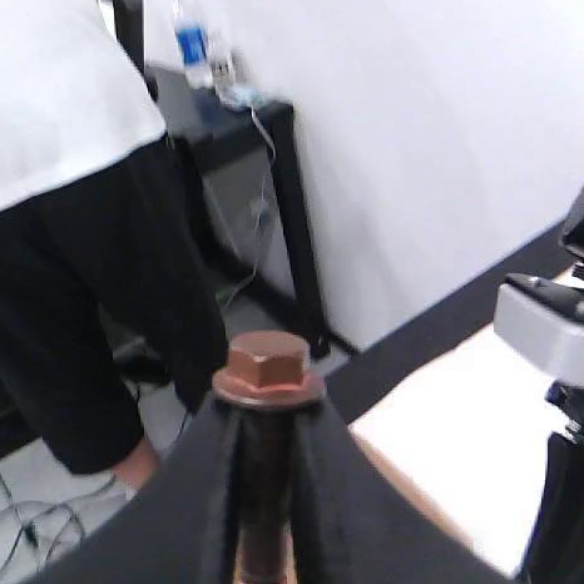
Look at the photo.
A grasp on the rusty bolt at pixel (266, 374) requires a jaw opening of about 1.6 centimetres.
